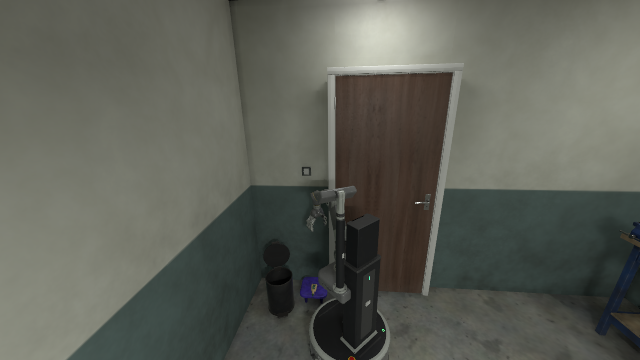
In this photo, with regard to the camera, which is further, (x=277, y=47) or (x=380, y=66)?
(x=277, y=47)

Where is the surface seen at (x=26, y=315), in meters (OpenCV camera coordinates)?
(-0.843, 0.389, 0.705)

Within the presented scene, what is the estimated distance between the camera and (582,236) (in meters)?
2.204

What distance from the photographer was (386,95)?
74.41 inches

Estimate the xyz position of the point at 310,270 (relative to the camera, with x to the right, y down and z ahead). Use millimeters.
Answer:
(-102, 969, 2627)

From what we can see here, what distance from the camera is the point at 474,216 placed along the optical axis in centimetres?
224.5

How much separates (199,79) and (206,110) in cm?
18.7

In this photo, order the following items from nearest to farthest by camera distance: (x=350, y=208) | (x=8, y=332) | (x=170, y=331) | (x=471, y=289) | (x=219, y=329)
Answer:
(x=8, y=332) → (x=170, y=331) → (x=219, y=329) → (x=350, y=208) → (x=471, y=289)

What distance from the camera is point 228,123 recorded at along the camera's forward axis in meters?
1.902

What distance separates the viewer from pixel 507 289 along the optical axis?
2.460m

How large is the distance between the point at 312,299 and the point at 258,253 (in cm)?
72.8

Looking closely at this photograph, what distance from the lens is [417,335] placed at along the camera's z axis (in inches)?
80.23

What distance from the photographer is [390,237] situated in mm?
2285

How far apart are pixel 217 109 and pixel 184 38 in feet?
1.535

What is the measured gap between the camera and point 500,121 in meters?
1.964

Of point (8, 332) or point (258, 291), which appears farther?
point (258, 291)

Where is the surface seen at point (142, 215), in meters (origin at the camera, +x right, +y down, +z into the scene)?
(-0.799, 0.160, 1.104)

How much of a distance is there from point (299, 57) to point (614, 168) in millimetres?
2705

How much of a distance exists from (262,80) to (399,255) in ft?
6.574

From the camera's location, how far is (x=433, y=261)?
244.0 cm

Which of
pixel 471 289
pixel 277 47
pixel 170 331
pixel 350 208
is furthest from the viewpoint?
pixel 471 289

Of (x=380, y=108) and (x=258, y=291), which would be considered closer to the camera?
(x=380, y=108)

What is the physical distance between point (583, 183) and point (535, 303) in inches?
46.53
